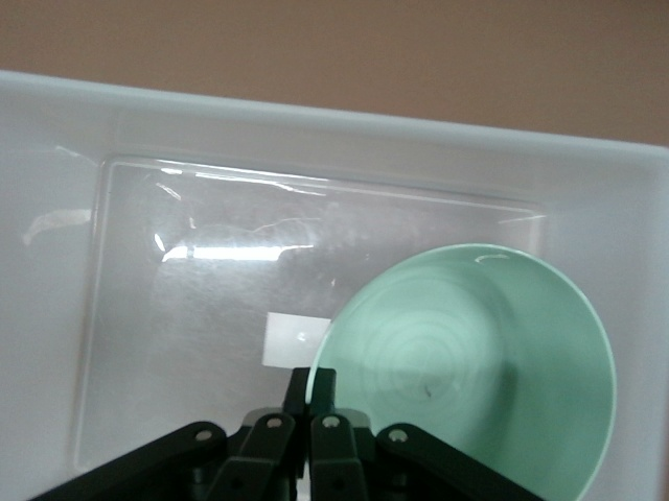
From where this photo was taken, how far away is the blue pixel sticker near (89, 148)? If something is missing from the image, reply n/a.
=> n/a
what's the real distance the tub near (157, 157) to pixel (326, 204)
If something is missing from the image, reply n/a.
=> Estimated: 4.6 in.
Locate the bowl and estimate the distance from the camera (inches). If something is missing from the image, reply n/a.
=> (481, 356), 7.5 in
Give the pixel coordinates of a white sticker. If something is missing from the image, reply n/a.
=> (287, 340)
